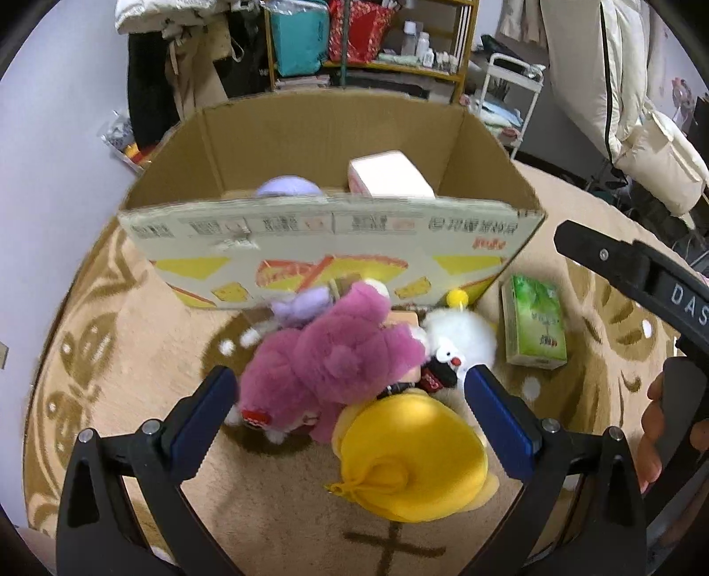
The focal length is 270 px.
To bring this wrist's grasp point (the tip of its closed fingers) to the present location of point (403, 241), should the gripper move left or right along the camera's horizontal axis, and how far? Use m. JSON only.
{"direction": "right", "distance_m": 0.028}

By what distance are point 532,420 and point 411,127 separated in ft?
0.794

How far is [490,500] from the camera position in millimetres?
136

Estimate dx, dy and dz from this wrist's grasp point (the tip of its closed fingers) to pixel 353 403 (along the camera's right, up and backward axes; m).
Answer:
(0.002, -0.028, -0.009)

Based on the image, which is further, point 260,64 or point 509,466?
point 260,64

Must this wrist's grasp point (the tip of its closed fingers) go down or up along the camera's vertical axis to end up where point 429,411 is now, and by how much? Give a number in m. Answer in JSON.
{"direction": "down", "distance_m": 0.029}

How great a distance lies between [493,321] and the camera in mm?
212

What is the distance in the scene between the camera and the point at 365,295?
0.522 feet

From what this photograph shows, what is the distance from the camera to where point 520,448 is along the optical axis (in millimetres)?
58

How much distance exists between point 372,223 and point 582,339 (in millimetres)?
254

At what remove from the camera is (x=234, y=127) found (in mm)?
199

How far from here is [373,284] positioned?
164 mm

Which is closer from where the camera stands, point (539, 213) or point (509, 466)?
point (509, 466)

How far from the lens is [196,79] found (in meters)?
0.621

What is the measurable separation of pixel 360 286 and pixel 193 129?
0.192m

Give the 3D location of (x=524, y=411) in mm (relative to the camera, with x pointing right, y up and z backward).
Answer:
(56, -40, -69)

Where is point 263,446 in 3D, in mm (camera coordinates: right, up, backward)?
(-60, -108, -159)

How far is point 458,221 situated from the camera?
128 millimetres

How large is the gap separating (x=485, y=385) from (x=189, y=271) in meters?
0.172

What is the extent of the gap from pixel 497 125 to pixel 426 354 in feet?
2.975

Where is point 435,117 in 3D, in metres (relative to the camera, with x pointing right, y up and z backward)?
(0.077, 0.156, -0.205)

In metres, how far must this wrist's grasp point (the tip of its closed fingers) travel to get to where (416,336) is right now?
0.041

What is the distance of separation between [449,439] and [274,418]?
0.094 meters

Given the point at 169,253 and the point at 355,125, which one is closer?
the point at 169,253

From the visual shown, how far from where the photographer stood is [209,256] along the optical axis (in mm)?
140

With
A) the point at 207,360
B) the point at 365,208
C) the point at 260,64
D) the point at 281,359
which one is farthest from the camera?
the point at 260,64

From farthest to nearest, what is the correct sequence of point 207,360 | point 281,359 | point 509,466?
1. point 207,360
2. point 281,359
3. point 509,466
